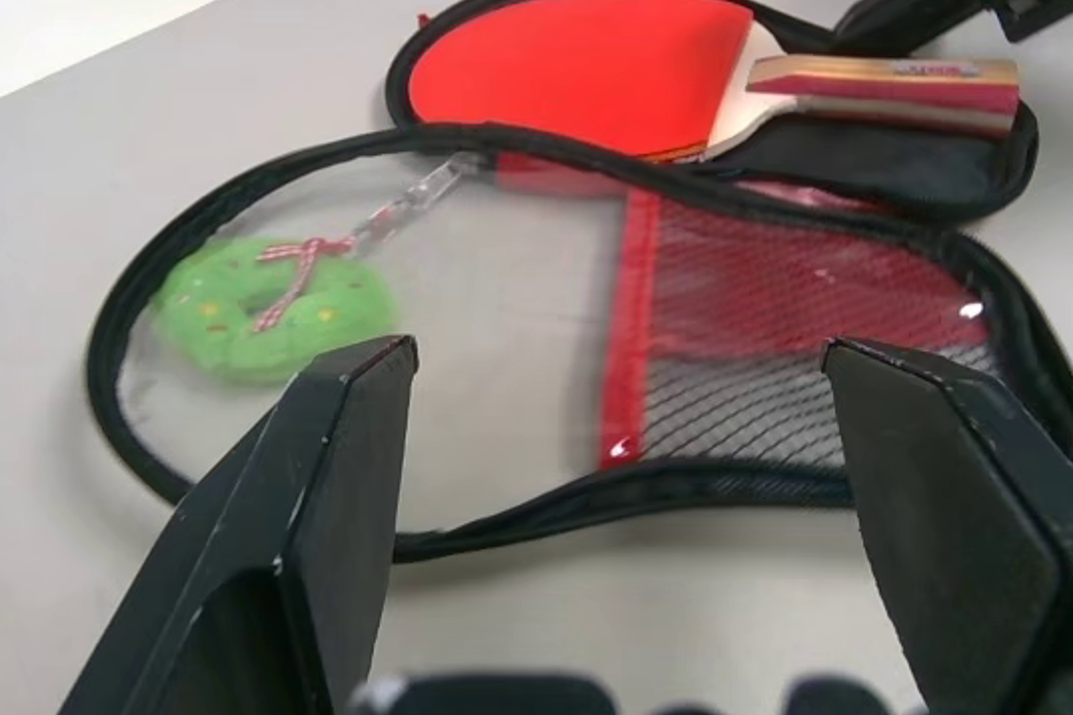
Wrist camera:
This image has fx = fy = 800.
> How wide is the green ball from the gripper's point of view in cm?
around 7.9 centimetres
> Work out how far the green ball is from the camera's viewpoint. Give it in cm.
around 25.2 centimetres
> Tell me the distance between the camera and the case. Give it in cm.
around 22.6 centimetres
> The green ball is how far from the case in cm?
around 15.5 centimetres
